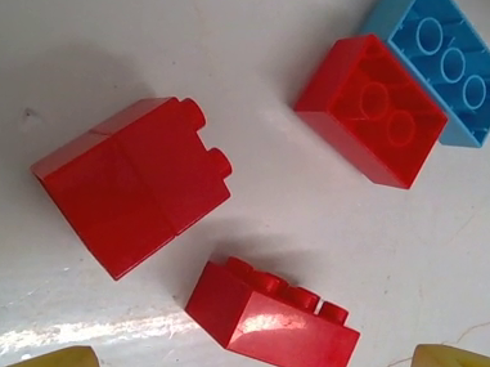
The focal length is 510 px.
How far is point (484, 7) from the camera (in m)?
0.22
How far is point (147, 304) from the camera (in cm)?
16.5
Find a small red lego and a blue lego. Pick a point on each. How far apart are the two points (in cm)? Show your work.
Small red lego: at (264, 318), depth ≈ 15.0 cm
Blue lego: at (416, 17), depth ≈ 18.7 cm
Difference across the image ≈ 11.7 cm
Depth difference = 18.7 - 15.0 = 3.7 cm
Straight-line distance = √(difference across the image² + depth difference²) = √(11.7² + 3.7²) = 12.3 cm
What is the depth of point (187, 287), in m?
0.17
